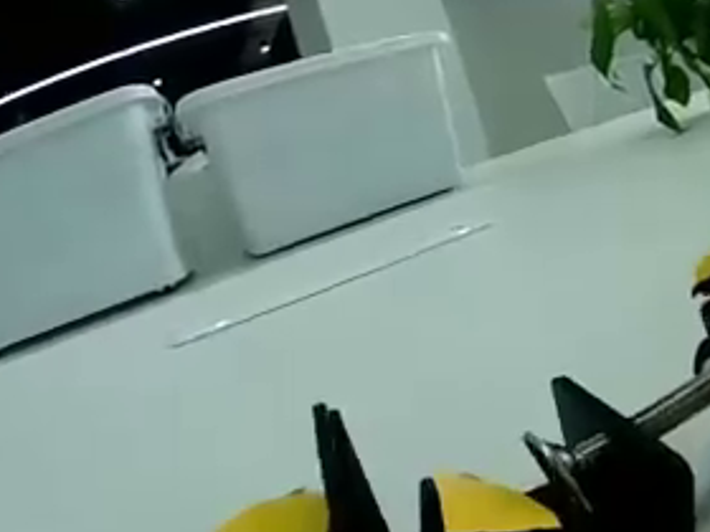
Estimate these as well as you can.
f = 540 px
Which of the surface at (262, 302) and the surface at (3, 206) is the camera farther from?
the surface at (3, 206)
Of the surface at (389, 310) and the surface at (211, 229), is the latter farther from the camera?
yes
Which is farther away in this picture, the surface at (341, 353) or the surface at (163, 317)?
the surface at (163, 317)
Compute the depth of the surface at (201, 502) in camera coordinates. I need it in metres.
~0.187 meters
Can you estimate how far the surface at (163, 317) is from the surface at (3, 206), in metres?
~0.303 meters
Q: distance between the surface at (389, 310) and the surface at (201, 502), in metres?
~0.190 meters
